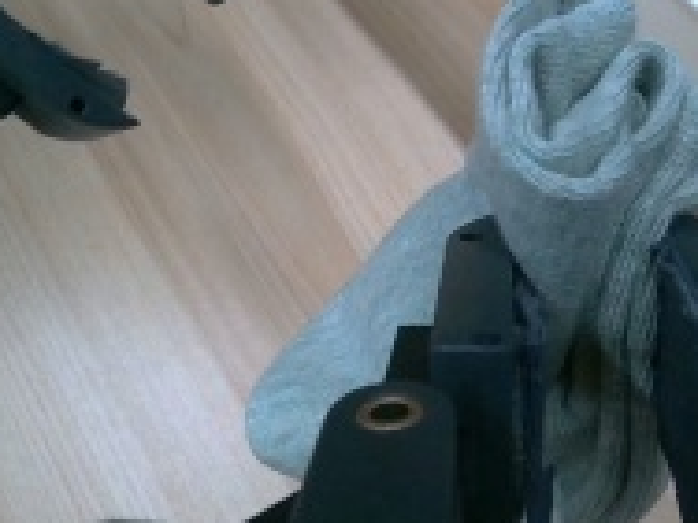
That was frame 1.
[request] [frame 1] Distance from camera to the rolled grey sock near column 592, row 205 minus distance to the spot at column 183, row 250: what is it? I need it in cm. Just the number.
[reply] -16.6
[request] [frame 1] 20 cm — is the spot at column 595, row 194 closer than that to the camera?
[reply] Yes.
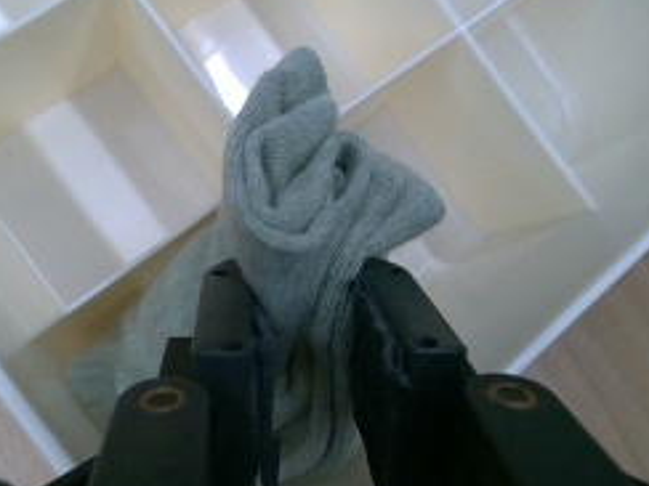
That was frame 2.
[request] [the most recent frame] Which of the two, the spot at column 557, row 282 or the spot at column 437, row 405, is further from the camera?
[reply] spot at column 557, row 282
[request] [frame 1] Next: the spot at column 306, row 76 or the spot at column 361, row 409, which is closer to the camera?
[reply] spot at column 361, row 409
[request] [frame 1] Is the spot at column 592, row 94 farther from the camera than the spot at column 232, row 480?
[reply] No.
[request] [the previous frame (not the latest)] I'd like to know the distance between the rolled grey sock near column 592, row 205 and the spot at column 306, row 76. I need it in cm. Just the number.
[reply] 19.0
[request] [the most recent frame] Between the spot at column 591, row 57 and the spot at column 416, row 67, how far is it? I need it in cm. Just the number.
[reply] 7.7
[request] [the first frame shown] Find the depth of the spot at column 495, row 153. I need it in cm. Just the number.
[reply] 8.4
